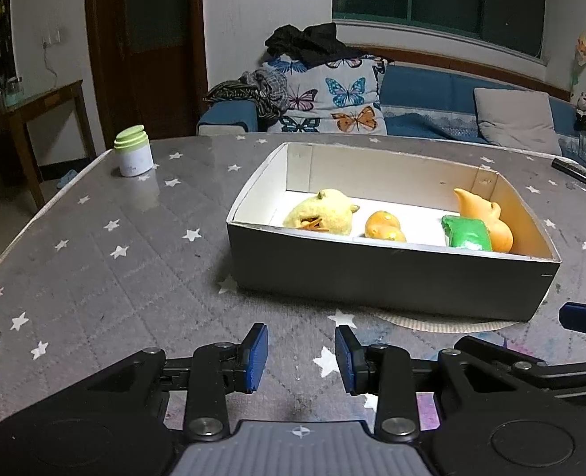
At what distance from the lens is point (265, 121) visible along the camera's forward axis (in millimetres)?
1564

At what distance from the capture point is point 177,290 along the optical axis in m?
0.29

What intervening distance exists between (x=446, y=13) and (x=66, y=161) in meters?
3.37

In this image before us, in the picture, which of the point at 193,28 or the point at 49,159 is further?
the point at 49,159

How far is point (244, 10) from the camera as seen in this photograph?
64.51 inches

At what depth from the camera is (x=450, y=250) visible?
220 millimetres

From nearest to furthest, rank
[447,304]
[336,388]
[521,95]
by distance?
1. [336,388]
2. [447,304]
3. [521,95]

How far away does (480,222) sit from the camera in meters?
0.28

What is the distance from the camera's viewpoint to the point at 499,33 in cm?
206.9

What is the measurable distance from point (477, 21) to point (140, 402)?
3231mm

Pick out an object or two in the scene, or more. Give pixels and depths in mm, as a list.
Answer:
- green lid (130,135): 481 mm
- yellow plush toy (322,218): 297 mm
- orange gourd (485,218): 302 mm
- dark-sided cardboard box (389,271): 238 mm
- green block (467,233): 265 mm

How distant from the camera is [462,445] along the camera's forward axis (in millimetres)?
48

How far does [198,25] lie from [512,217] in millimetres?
2071

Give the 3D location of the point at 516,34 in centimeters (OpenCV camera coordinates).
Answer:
(198.9, -188.5, 203.9)

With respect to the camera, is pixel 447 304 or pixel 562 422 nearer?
pixel 562 422

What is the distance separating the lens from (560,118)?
1.68m

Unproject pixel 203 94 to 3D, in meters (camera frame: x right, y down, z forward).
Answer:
(-0.582, -0.937, 1.955)

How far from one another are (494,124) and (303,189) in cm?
187.8
